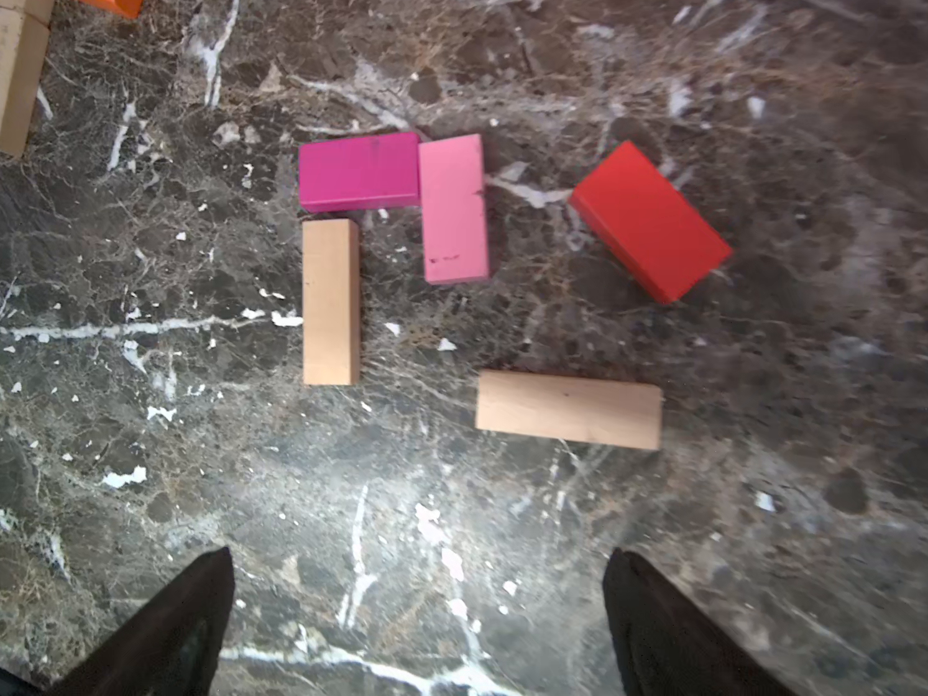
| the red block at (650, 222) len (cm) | 6.0 |
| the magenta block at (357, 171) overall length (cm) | 6.0 |
